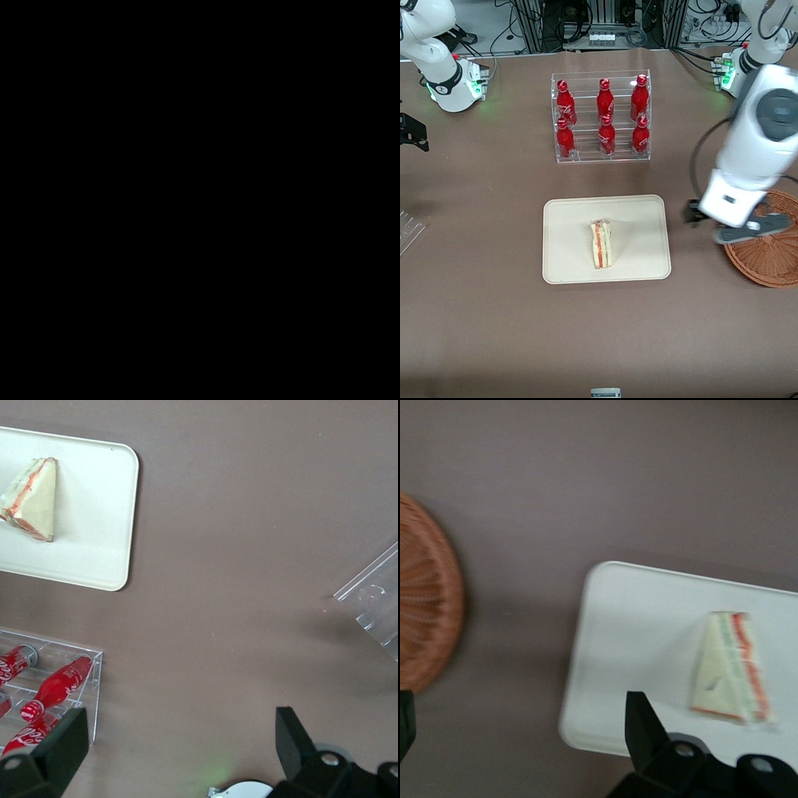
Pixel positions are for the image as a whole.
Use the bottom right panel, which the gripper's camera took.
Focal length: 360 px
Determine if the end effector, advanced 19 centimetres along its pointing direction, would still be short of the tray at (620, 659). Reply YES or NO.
YES
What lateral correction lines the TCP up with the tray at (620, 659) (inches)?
Right 4.4 inches
